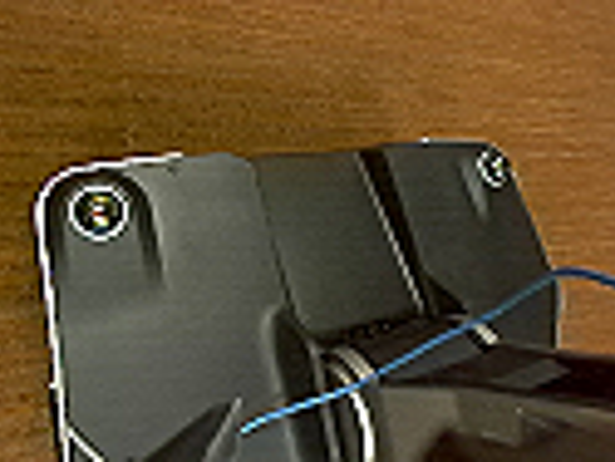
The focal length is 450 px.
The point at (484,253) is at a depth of 62.2 cm.
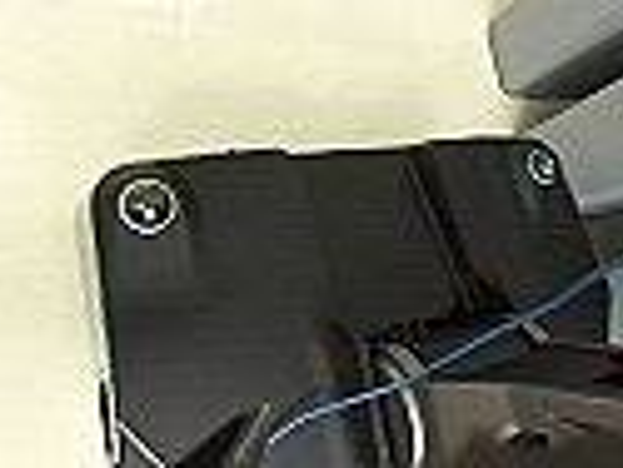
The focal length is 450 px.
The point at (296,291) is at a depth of 47.3 cm.
